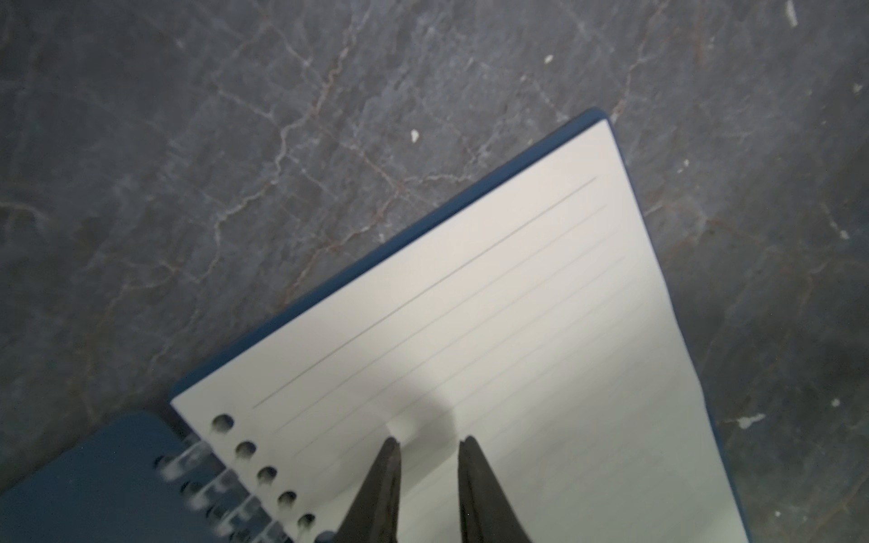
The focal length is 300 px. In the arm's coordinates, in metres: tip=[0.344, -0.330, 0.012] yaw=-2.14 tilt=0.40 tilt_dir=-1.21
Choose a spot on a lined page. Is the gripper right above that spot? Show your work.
Lined page: at (508, 336)
Spot straight below the gripper: (428, 436)
Gap right in the picture: about 0.027 m
Gap up in the picture: about 0.030 m
Picture right, in the arm's axes = (cos(yaw), sin(yaw)) = (cos(-2.14), sin(-2.14)) = (-0.539, -0.842)
Picture up, in the arm's axes = (-sin(yaw), cos(yaw)) = (0.842, -0.539)
Move = gap right * picture right + gap up * picture up = 0.027 * (-0.539, -0.842) + 0.030 * (0.842, -0.539) = (0.011, -0.039) m
New position = tip + move = (0.344, -0.330) + (0.011, -0.039) = (0.355, -0.369) m
Distance to move = sqrt(0.011^2 + (-0.039)^2) = 0.041 m
Lined up (within 0.02 m)? 0.041 >= 0.02, so no
